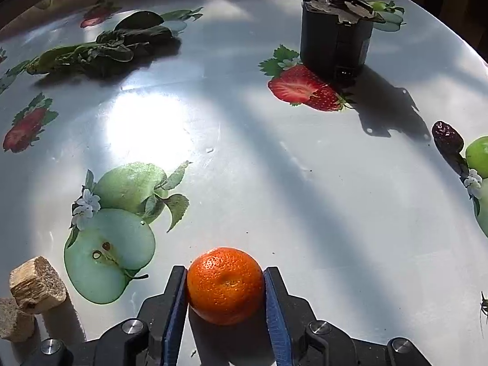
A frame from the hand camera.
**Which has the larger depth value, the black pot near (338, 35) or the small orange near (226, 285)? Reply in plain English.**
Between the small orange near (226, 285) and the black pot near (338, 35), the one that lies farther from the camera is the black pot.

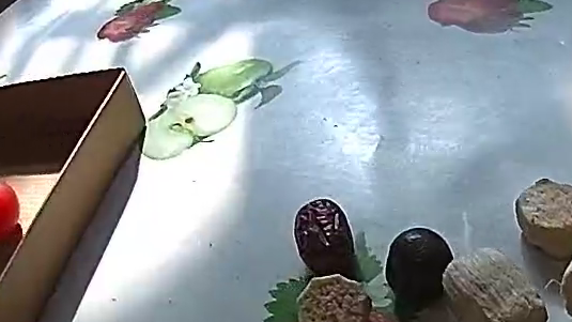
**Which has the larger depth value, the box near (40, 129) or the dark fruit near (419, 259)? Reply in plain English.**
Between the dark fruit near (419, 259) and the box near (40, 129), the one that lies farther from the camera is the box.

